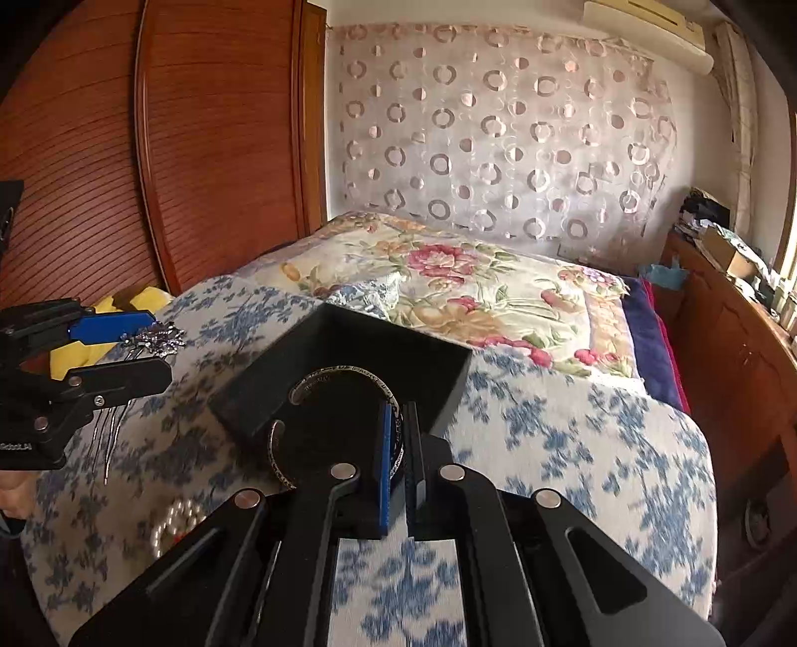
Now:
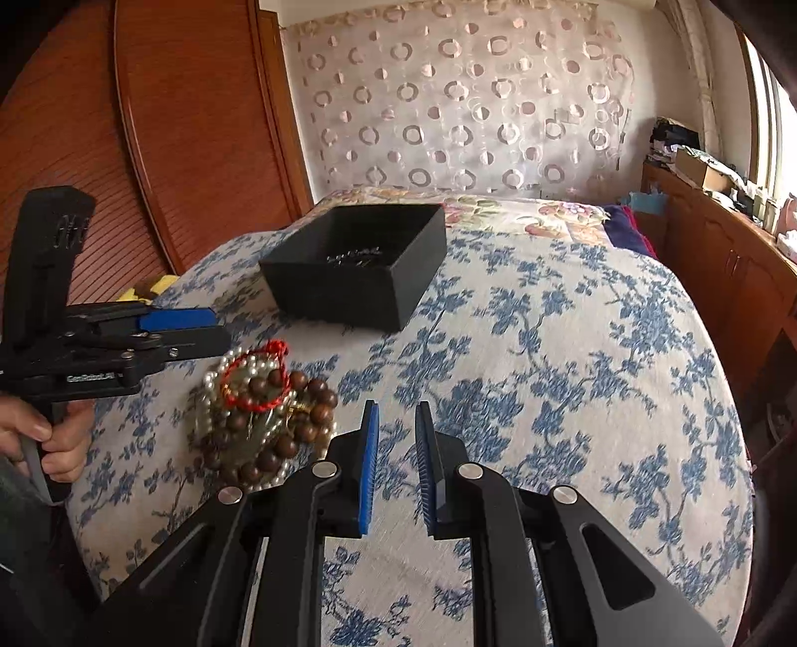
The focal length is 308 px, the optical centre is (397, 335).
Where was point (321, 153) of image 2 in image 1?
[343, 165]
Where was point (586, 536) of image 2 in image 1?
on the gripper
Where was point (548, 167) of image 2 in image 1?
[572, 222]
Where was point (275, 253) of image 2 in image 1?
[233, 384]
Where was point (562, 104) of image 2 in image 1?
[599, 159]
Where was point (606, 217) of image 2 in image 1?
[626, 291]
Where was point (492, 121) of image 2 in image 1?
[524, 164]
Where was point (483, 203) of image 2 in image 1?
[501, 255]
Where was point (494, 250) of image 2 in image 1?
[520, 399]
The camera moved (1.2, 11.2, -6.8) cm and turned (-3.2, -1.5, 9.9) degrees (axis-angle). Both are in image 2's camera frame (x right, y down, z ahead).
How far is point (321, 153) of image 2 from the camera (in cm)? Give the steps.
Match in image 1: (343, 165)
Lens distortion: too large to triangulate
Estimated depth ≈ 201.6 cm
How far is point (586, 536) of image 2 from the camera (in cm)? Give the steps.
Match in image 1: it moves with the camera, so can't triangulate
Estimated depth ≈ 5.2 cm
